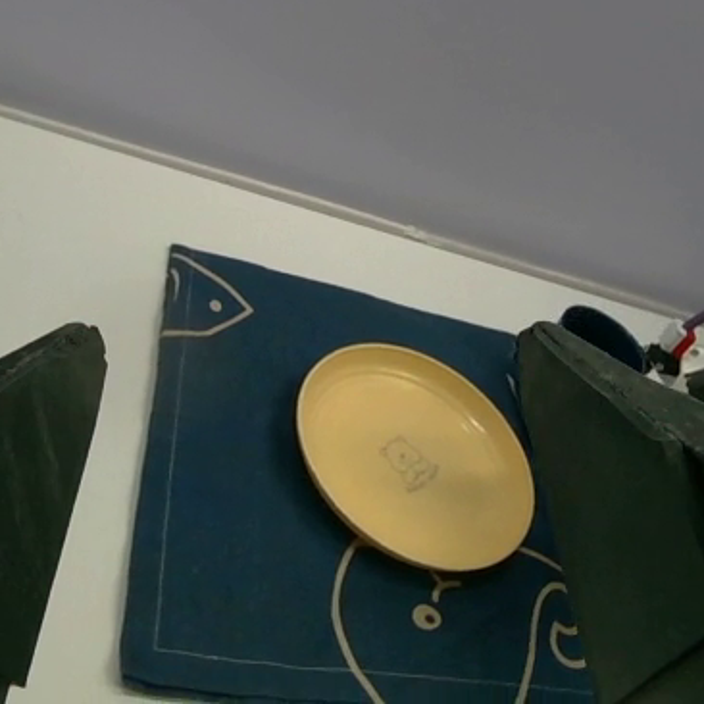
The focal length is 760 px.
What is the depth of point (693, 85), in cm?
78.0
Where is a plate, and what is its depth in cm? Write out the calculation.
Pixel: (414, 458)
Endpoints: (320, 363), (510, 553)
Apparent size = √((510 - 320)² + (553 - 363)²) = 269 px
Real size ≈ 19.8 cm
Distance from the camera = focal length · real size / apparent size = 760 · 19.8 / 269 = 55.9 cm
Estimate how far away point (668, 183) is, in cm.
86.1
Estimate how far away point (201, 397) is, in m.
0.546
